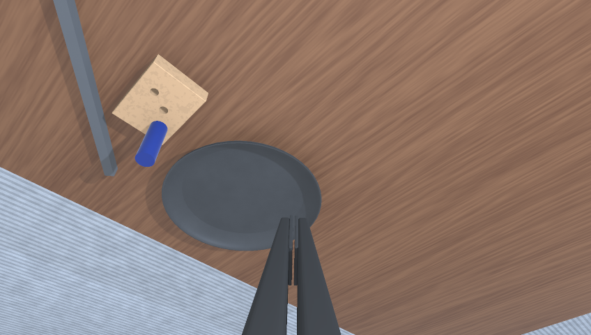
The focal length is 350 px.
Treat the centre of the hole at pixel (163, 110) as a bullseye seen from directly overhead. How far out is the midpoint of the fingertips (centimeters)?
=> ~13 centimetres.
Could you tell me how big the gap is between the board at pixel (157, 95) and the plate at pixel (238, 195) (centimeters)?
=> ~2 centimetres.
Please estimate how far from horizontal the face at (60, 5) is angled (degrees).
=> ~0°.
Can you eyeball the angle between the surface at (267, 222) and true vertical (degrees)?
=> ~90°.
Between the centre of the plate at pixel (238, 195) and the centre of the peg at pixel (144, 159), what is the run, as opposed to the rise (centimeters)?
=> ~12 centimetres.
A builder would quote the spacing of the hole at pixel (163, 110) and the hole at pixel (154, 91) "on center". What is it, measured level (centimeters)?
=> ~2 centimetres.
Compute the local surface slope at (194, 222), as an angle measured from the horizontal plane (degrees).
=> ~26°.
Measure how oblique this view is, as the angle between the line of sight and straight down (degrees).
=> ~42°.
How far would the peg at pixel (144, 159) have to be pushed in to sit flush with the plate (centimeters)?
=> ~5 centimetres.
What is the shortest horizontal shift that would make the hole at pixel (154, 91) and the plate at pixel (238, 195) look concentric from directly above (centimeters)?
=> ~15 centimetres.
